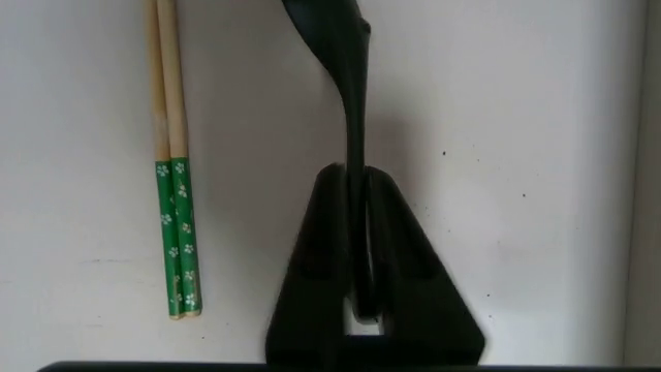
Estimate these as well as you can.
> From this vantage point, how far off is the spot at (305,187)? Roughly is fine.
169 mm
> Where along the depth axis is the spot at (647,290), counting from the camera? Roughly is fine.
162 mm
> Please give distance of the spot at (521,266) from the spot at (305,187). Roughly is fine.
118 mm
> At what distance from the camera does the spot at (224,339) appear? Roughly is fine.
171 mm
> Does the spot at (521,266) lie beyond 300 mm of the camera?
no
